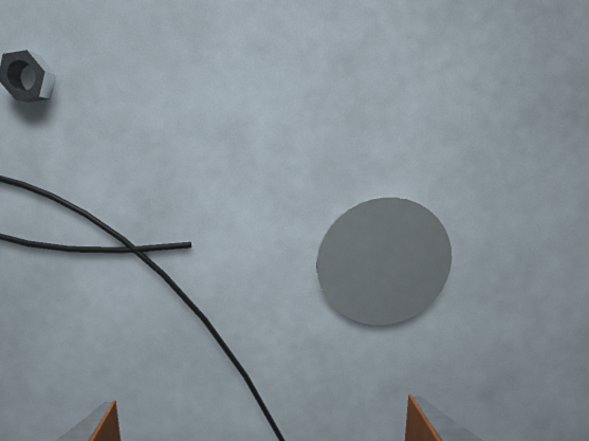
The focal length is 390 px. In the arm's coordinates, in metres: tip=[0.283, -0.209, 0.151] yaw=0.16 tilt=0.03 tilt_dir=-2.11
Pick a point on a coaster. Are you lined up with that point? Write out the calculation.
Coaster: pixel (384, 260)
Spot straight below the gripper: (263, 267)
Offset right in the image ≈ 0.082 m
Offset up in the image ≈ 0.005 m
Image right, in the arm's axes = (cos(yaw), sin(yaw)) = (cos(0.16), sin(0.16)) = (0.987, 0.159)
Image up, in the arm's axes = (-sin(yaw), cos(yaw)) = (-0.159, 0.987)
Move = offset right × image right + offset up × image up = 0.082 × (0.987, 0.159) + 0.005 × (-0.159, 0.987) = (0.080, 0.018) m
Goal = tip + move = (0.283, -0.209) + (0.080, 0.018) = (0.363, -0.191) m
Distance to move = √(0.080² + 0.018²) = 0.082 m
Lined up (within 0.02 m)? 0.082 ≥ 0.02, so no
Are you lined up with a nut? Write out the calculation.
Nut: pixel (14, 76)
Spot straight below the gripper: (263, 267)
Offset right in the image ≈ -0.150 m
Offset up in the image ≈ 0.125 m
Image right, in the arm's axes = (cos(yaw), sin(yaw)) = (cos(0.16), sin(0.16)) = (0.987, 0.159)
Image up, in the arm's axes = (-sin(yaw), cos(yaw)) = (-0.159, 0.987)
Move = offset right × image right + offset up × image up = -0.150 × (0.987, 0.159) + 0.125 × (-0.159, 0.987) = (-0.168, 0.100) m
Goal = tip + move = (0.283, -0.209) + (-0.168, 0.100) = (0.115, -0.109) m
Distance to move = √((-0.168)² + 0.100²) = 0.196 m
Lined up (within 0.02 m)? 0.196 ≥ 0.02, so no
